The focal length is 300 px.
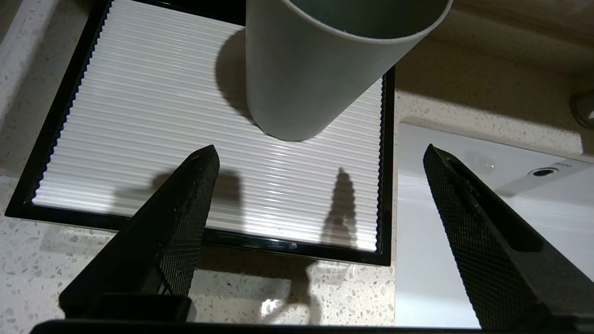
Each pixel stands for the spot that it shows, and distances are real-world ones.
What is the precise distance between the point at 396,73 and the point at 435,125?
6.9 cm

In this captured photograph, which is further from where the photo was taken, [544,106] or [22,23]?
[544,106]

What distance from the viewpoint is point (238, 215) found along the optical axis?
17.5 centimetres

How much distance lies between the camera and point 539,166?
0.371 metres

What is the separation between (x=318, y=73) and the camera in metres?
0.112

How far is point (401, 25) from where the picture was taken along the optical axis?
0.131 metres

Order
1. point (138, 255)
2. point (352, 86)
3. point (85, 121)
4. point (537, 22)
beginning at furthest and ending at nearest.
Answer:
point (537, 22), point (85, 121), point (352, 86), point (138, 255)

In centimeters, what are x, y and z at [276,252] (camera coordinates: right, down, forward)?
(-1.2, 4.6, 17.5)

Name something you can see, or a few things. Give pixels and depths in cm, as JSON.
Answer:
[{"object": "grey plastic cup", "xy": [306, 73], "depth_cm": 11.4}]

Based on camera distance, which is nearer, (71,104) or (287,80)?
(287,80)

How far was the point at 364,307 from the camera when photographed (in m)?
0.243

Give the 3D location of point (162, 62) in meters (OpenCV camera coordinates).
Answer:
(-0.086, -0.070, 0.192)

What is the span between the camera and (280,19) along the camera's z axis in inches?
3.79

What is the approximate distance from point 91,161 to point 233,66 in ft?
0.337

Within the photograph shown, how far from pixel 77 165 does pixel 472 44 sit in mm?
387

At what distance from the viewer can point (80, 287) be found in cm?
6.2

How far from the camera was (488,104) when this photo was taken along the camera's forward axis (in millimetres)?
332

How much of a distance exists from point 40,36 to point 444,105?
13.89 inches
